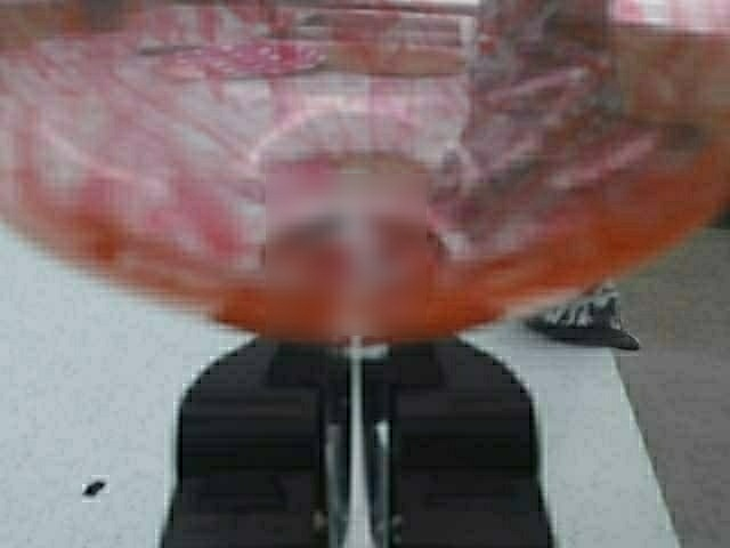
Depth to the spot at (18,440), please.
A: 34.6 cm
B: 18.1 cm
A
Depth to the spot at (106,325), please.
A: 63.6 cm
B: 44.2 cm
B
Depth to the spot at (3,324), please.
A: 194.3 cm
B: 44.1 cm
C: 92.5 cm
B
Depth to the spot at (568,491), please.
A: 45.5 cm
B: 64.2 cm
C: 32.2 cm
C
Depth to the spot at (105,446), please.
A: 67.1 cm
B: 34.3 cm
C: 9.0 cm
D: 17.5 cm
B
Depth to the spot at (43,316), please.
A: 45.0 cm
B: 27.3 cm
A
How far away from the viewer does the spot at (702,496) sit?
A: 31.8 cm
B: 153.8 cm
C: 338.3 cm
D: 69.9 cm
B
